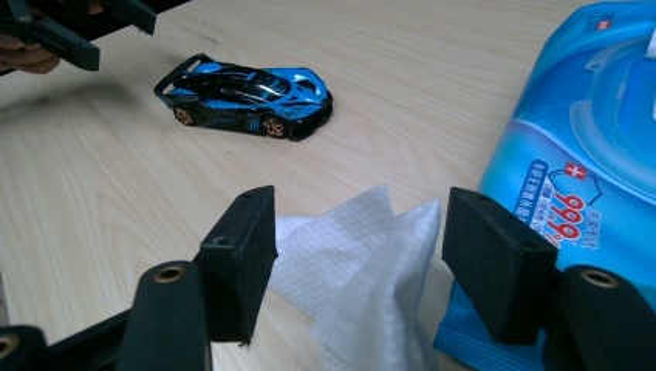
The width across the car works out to 5 centimetres.
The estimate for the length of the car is 15 centimetres.
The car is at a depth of 27 centimetres.
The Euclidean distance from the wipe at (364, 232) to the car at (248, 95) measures 16 centimetres.
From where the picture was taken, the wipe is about 17 centimetres away.
